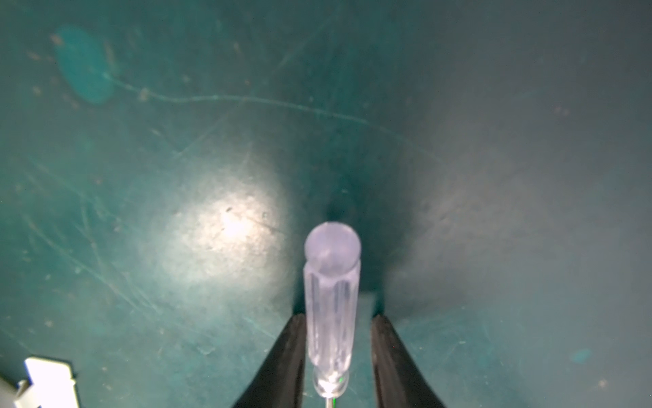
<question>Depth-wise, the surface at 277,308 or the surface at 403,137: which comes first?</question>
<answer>the surface at 403,137</answer>
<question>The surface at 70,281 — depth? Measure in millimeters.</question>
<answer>91 mm</answer>
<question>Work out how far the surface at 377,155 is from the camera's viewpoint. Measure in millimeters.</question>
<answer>73 mm</answer>
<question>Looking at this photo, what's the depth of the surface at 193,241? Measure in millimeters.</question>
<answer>83 mm</answer>
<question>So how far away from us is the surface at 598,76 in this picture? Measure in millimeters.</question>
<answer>65 mm</answer>
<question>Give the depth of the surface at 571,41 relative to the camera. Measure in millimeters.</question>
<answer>61 mm</answer>
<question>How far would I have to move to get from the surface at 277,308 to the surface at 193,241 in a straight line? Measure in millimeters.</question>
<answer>43 mm</answer>
